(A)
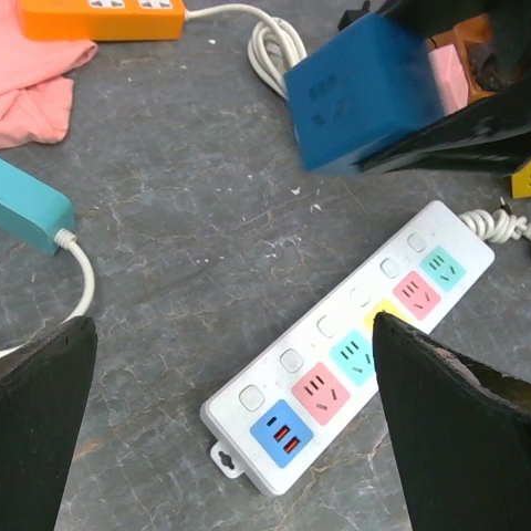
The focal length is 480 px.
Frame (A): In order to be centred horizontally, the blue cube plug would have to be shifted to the left.
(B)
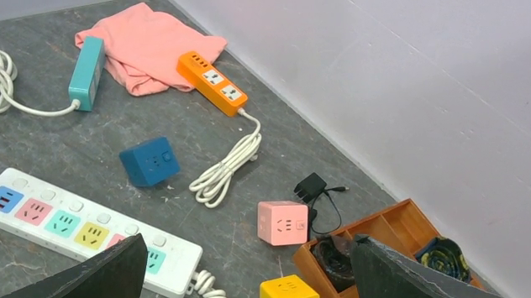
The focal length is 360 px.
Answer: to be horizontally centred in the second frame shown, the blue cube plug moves right.
